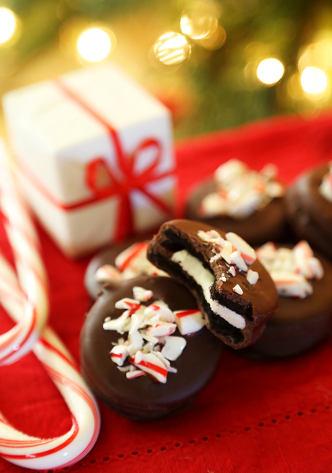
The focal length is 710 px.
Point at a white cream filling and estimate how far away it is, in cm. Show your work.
Position in the image: (206, 286)
Endpoints: (179, 251), (239, 328)
Size in pixels = √((239 − 179)² + (328 − 251)²) = 98 px
Actual size ≈ 3.6 cm
Distance = focal length × actual size ÷ size in pixels = 710 × 3.6 ÷ 98 = 26.1 cm
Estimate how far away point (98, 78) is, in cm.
34.4
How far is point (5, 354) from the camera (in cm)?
27.0
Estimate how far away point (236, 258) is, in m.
0.250
